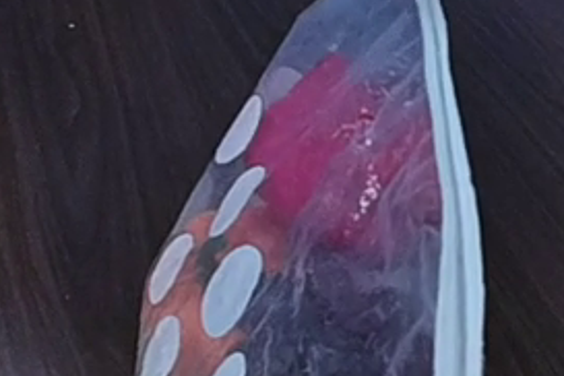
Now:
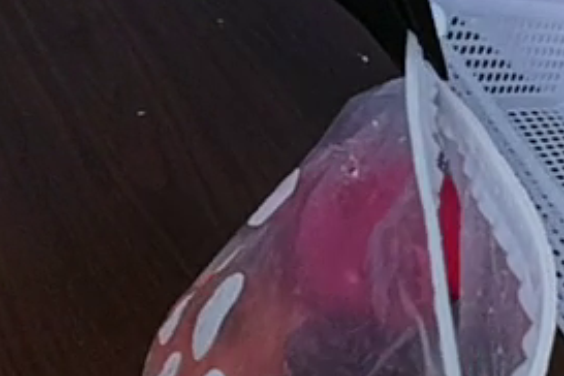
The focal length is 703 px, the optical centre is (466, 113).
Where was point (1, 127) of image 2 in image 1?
[210, 128]
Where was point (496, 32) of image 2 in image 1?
out of view
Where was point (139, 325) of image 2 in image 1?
hidden
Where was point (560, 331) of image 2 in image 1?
out of view
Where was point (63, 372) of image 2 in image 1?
out of view
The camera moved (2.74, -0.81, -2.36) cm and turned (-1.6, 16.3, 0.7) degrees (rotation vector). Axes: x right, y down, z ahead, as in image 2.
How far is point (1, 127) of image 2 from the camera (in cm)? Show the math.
Same point in image 1: (210, 128)
Lens distortion: too large to triangulate
Estimated depth ~ 41.3 cm
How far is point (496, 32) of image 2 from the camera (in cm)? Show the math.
Same point in image 1: out of view, so can't triangulate
Estimated depth ~ 64.7 cm
